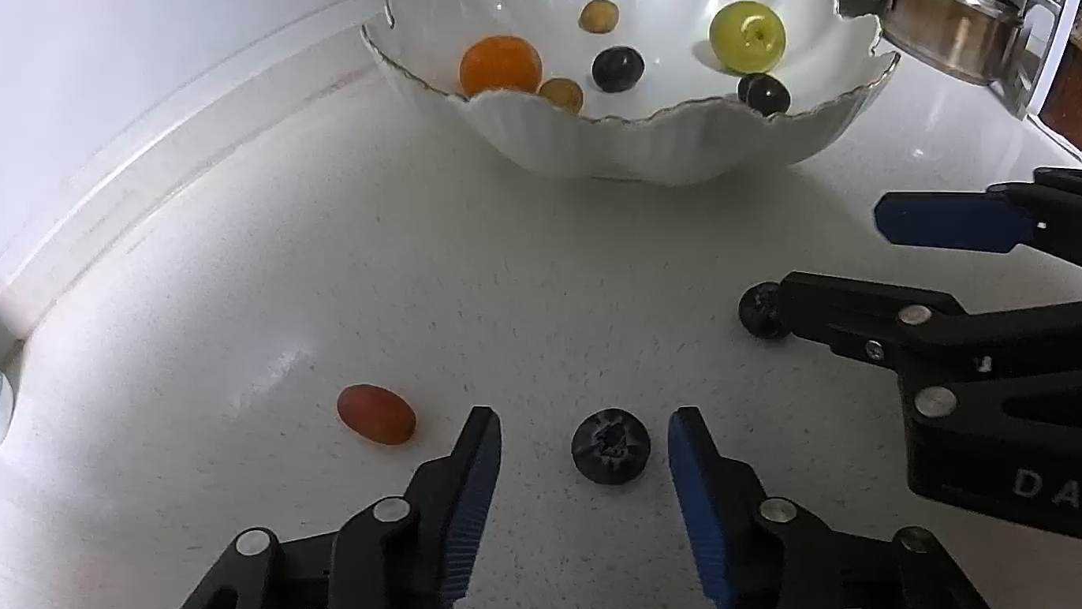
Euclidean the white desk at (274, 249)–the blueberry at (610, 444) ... 18.7 cm
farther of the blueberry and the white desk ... the white desk
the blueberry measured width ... 2.2 cm
